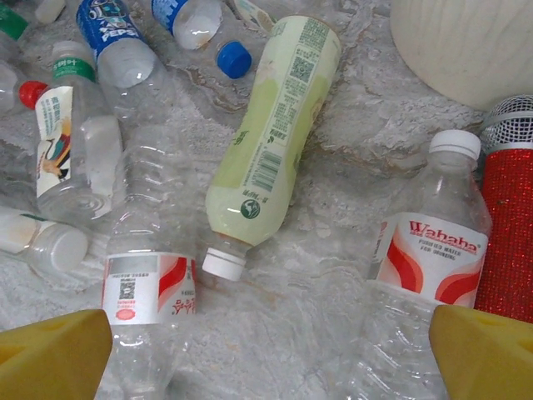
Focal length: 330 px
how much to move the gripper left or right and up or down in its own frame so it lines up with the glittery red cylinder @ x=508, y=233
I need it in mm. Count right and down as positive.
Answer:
(152, 34)
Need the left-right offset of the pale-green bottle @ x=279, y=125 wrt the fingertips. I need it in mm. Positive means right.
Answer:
8
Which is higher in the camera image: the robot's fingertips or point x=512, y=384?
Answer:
the robot's fingertips
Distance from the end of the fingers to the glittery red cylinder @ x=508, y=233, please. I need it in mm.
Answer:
189
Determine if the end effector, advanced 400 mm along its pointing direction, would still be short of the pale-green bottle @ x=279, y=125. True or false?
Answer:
false
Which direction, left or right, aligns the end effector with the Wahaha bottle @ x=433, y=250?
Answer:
right
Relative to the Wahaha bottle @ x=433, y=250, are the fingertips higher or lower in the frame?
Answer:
lower
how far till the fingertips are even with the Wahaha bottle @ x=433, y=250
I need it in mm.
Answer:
88
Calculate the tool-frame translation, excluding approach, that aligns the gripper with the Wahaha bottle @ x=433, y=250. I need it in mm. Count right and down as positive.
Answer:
(96, 35)
